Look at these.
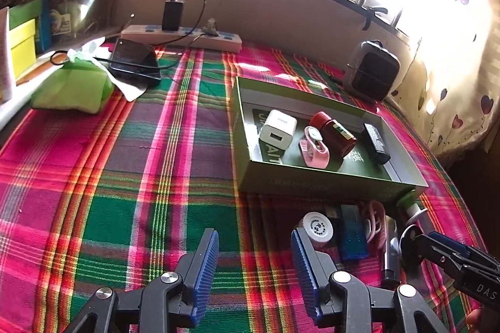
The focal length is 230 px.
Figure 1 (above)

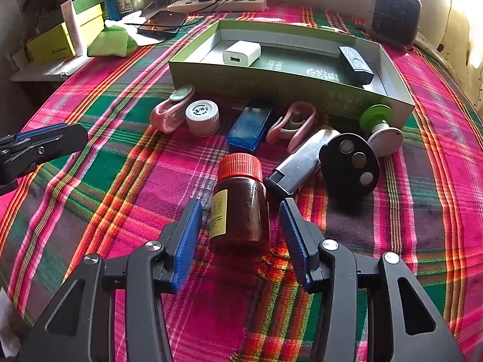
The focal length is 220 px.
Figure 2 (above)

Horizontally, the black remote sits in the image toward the right.
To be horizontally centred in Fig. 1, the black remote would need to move left.
